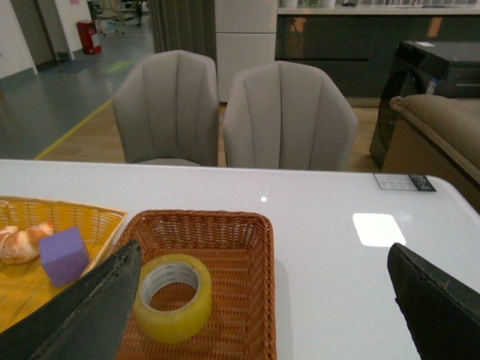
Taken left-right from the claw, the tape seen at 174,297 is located 11 centimeters left.
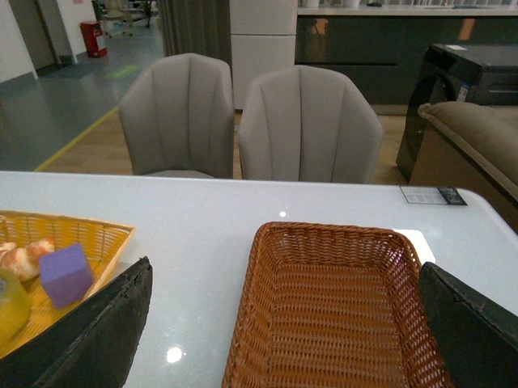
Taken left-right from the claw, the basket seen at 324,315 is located 9 centimeters right.
